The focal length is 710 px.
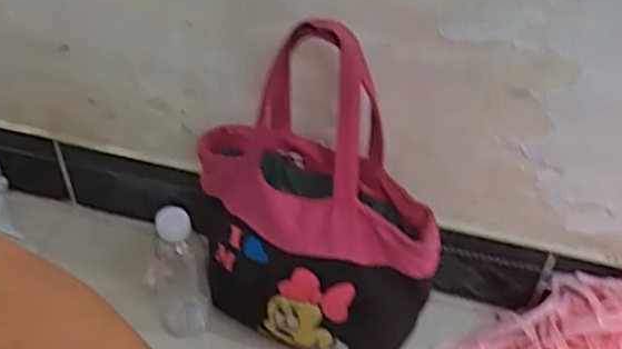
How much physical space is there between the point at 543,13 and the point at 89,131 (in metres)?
0.539

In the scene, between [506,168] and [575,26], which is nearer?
[575,26]

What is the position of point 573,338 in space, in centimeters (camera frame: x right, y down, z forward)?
(26.9, 16.8, 71.9)

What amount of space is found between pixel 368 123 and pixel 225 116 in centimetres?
22.6

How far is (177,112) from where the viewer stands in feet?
2.593

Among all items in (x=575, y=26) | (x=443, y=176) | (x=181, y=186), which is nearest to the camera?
(x=575, y=26)

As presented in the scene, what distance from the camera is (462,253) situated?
80.5cm

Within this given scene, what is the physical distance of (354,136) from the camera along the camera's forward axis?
2.030 ft

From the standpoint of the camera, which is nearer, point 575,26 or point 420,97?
point 575,26

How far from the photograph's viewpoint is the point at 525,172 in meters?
0.716

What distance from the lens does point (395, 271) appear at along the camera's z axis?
673 millimetres

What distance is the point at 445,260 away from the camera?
82.5 centimetres

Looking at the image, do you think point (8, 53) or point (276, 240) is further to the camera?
point (8, 53)

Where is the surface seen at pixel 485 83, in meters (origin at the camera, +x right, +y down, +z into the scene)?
(0.164, -0.085, 0.671)

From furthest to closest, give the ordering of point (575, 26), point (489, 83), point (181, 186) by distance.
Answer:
point (181, 186) → point (489, 83) → point (575, 26)

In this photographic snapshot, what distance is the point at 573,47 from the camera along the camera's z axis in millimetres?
610

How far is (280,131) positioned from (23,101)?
0.351m

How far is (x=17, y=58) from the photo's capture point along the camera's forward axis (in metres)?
0.788

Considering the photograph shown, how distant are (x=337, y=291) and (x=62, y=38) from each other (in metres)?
0.380

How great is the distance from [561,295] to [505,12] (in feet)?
1.086

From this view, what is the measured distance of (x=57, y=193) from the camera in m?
0.906

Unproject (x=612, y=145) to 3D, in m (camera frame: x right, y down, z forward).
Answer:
(0.282, -0.027, 0.664)

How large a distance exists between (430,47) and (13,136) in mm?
514
